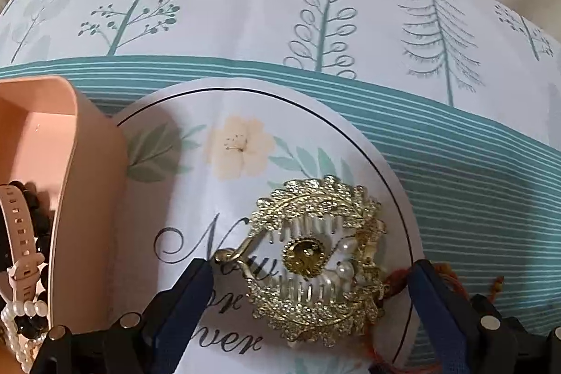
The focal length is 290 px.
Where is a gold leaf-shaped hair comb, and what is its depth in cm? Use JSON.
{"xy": [317, 317], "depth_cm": 11.2}
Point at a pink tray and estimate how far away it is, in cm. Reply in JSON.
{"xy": [92, 151], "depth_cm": 8.9}
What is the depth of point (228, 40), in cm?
14.0
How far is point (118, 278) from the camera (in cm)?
11.3
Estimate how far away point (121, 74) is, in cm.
12.9
